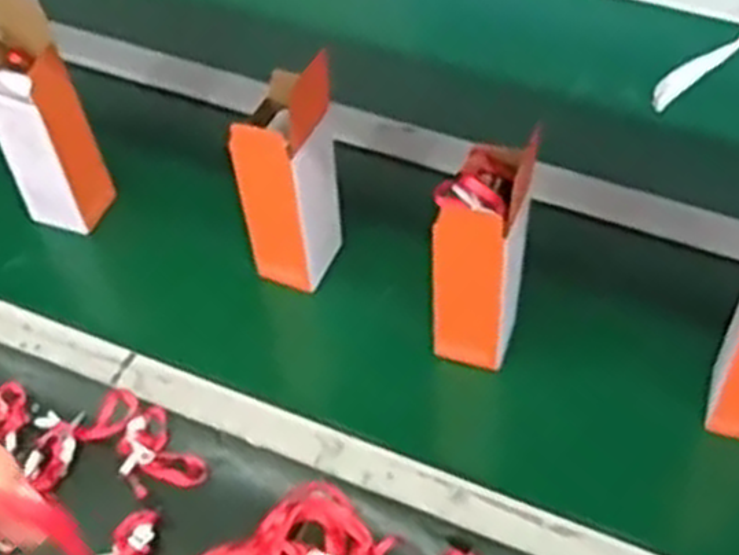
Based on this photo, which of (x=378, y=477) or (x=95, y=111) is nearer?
(x=378, y=477)

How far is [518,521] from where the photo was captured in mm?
831

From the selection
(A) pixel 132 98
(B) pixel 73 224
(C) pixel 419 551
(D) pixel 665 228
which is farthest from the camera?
(A) pixel 132 98

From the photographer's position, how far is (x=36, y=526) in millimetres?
267

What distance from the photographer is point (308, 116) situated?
2.762 feet

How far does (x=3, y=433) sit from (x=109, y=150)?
1.059 ft

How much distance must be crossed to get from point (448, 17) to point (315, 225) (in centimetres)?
42.4

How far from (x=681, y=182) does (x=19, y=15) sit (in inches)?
27.33

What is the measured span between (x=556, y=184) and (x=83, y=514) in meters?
0.485

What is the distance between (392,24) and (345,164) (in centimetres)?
36.7

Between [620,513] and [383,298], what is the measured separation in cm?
28.5

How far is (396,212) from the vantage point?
991 mm

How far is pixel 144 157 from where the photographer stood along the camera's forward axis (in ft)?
3.552

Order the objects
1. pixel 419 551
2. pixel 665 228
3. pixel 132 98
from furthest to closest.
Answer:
pixel 132 98 > pixel 665 228 > pixel 419 551

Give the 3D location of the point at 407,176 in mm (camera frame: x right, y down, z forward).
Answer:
(35, -93, 982)

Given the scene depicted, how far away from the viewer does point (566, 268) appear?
0.942 metres

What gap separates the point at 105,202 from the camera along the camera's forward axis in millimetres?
1039

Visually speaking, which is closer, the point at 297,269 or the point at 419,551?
the point at 419,551

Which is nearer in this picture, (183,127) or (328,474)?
(328,474)

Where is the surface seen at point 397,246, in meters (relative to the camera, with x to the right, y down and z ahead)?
(0.026, -0.029, 0.995)

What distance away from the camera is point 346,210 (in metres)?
1.004

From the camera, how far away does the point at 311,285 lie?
98.2 cm

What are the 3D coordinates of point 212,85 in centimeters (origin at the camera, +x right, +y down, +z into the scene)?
(-16.9, -20.6, 114.6)
